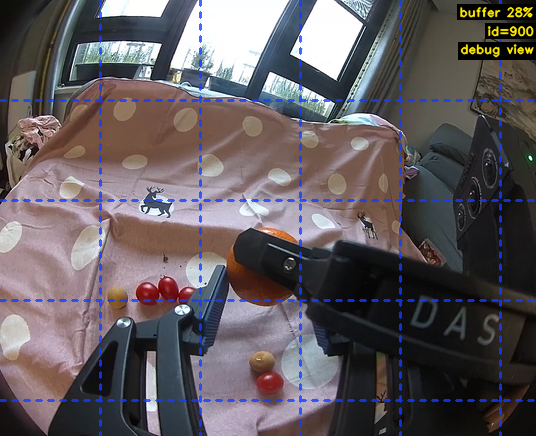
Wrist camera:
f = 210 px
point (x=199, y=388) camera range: 144 mm.
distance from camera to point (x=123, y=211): 251 mm.
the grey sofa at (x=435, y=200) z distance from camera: 657 mm.
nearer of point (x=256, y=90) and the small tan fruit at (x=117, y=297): The small tan fruit at (x=117, y=297).
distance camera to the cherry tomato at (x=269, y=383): 159 mm.
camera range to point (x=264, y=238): 93 mm.
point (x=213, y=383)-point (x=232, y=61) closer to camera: Point (x=213, y=383).
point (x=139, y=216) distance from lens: 258 mm.
